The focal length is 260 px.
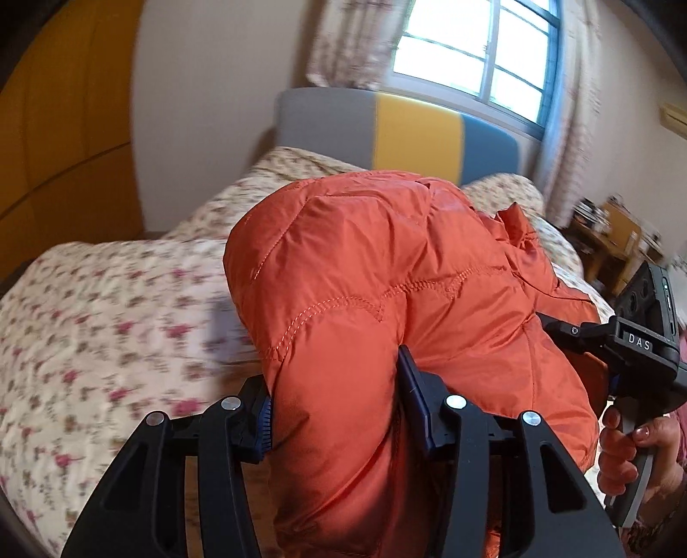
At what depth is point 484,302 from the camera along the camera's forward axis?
4.55 inches

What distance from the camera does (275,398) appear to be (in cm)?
8.5

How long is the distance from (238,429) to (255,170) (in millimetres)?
975

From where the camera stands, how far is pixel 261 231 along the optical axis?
12.7 centimetres

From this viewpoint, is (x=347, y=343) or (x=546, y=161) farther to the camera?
(x=546, y=161)

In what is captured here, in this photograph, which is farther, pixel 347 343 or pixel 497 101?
pixel 497 101

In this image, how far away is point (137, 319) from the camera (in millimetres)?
271

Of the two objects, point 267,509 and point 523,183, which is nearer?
point 267,509

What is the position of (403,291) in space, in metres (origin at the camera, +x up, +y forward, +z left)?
(-0.002, 0.112, -0.026)

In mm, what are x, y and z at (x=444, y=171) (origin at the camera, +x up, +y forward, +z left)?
(478, 969, -419)

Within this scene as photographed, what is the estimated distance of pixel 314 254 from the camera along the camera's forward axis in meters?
0.107

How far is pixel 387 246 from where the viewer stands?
0.374ft

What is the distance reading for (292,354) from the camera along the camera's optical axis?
9.1 cm

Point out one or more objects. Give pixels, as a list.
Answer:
- floral bed [107, 326]

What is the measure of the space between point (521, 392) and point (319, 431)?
0.090 meters

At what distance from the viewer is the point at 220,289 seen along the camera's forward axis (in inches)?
13.36

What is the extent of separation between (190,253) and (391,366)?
16.29 inches

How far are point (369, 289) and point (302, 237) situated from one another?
3.7 centimetres
